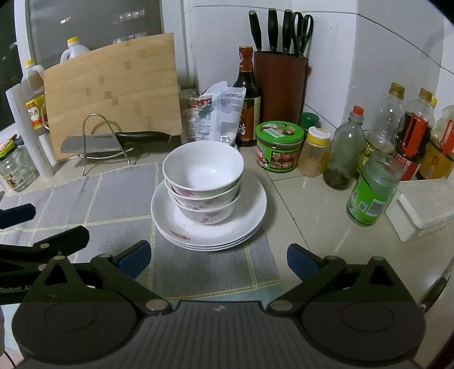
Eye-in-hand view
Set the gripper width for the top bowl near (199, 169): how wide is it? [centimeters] My estimate is 10.8cm.
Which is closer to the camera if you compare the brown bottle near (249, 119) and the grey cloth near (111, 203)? I'd say the grey cloth.
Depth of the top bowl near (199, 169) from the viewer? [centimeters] Somewhere near 32.6cm.
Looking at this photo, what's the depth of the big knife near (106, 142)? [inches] Roughly 17.1in from the viewpoint.
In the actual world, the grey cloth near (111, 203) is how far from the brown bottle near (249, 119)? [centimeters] Straight line: 35.0cm.
